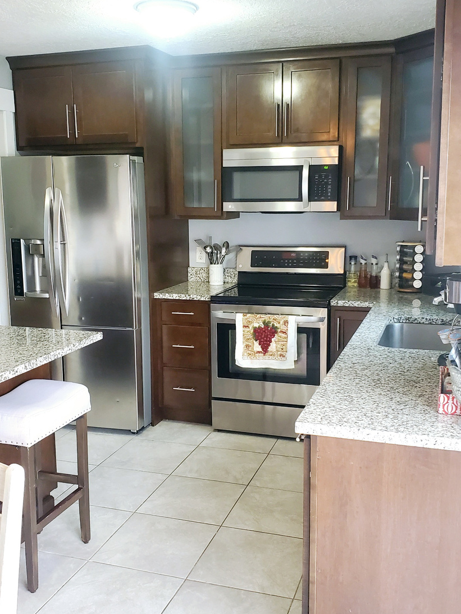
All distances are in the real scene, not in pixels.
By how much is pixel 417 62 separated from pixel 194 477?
2.59m

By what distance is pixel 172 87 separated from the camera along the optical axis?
4050mm

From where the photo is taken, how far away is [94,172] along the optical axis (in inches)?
146

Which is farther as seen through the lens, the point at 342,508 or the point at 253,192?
the point at 253,192

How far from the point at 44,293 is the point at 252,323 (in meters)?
1.33

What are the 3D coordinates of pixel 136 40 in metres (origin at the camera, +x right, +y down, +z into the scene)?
(-0.54, -1.52, 3.59)

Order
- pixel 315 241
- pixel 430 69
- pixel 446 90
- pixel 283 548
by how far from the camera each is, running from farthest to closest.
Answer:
pixel 315 241 → pixel 430 69 → pixel 283 548 → pixel 446 90

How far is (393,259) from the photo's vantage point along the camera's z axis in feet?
13.6

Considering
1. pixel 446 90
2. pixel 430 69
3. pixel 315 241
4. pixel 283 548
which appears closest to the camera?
pixel 446 90

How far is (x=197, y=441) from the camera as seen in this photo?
12.6ft

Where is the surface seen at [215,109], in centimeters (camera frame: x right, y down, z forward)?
(-9, -124, 397)

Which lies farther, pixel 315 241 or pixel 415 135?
pixel 315 241

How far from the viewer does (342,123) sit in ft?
12.4

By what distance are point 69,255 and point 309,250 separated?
5.10 ft

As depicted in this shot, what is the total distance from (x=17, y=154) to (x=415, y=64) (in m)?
2.54

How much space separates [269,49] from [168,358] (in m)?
2.01

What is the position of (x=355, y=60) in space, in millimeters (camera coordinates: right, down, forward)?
(735, -1444, 3695)

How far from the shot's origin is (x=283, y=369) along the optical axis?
147 inches

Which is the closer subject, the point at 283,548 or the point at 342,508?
the point at 342,508

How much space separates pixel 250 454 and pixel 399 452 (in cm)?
209

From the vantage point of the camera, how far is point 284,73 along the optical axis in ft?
12.5

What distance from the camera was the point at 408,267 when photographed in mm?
3888

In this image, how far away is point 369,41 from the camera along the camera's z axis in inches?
142
